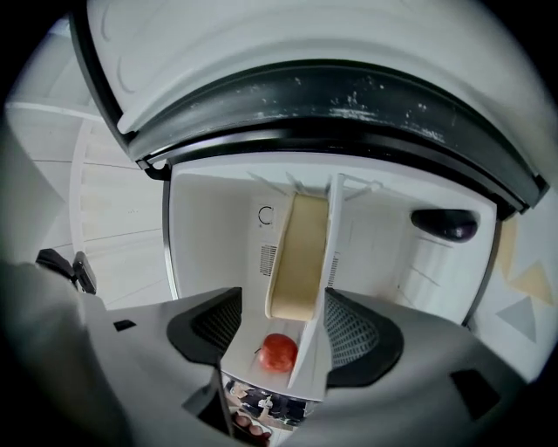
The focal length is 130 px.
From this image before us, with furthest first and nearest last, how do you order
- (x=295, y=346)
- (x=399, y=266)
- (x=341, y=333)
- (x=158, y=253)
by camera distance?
1. (x=158, y=253)
2. (x=399, y=266)
3. (x=295, y=346)
4. (x=341, y=333)

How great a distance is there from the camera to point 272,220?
0.318 m

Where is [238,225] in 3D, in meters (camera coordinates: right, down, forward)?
(-0.093, 0.005, 0.291)

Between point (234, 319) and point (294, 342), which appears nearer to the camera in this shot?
point (234, 319)

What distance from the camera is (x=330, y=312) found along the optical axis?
3.21 inches

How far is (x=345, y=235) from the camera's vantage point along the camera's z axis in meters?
0.273

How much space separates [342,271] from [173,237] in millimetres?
329

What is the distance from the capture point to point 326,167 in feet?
0.313

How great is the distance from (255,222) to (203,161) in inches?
8.68

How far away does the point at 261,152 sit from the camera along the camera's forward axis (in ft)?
0.335

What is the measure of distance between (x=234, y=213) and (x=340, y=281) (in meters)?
0.287

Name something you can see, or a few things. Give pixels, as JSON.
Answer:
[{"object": "container", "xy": [296, 257]}]

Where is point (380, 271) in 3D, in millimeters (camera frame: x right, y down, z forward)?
(231, 111, 249)

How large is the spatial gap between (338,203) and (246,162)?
3.42 inches

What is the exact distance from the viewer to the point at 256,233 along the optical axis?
1.094ft

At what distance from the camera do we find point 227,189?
0.224 metres

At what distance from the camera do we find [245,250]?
13.14 inches

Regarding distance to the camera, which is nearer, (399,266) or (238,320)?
(238,320)
